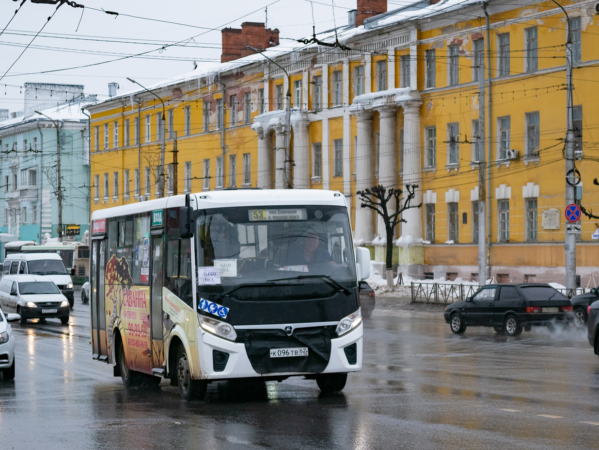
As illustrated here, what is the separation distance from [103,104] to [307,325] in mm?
67971

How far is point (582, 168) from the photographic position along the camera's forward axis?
134ft

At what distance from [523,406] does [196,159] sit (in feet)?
187

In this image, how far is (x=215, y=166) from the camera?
66036 millimetres

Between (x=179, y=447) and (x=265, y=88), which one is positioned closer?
(x=179, y=447)

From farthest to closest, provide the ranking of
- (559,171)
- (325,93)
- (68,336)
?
(325,93)
(559,171)
(68,336)

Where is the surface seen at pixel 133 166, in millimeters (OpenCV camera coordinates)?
(-12405, -4347, 75412)

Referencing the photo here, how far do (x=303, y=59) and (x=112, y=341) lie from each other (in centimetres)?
4177

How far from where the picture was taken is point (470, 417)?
11334mm

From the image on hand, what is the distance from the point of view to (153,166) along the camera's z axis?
71199mm

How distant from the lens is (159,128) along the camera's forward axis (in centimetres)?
7146

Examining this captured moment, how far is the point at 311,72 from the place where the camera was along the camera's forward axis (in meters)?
56.2

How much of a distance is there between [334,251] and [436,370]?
5004 mm

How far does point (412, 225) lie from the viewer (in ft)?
162

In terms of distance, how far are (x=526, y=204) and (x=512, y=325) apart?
1887 centimetres

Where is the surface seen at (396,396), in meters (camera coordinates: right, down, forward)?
(1.29, 2.28, 13.49)

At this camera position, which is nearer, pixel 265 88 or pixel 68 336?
pixel 68 336

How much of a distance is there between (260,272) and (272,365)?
116 cm

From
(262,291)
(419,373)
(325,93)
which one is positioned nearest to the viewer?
(262,291)

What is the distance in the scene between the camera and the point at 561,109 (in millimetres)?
41954

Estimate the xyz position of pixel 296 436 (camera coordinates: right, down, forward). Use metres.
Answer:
(-0.03, 2.12, 10.15)

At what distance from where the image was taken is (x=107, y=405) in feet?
43.3

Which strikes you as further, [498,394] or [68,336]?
[68,336]
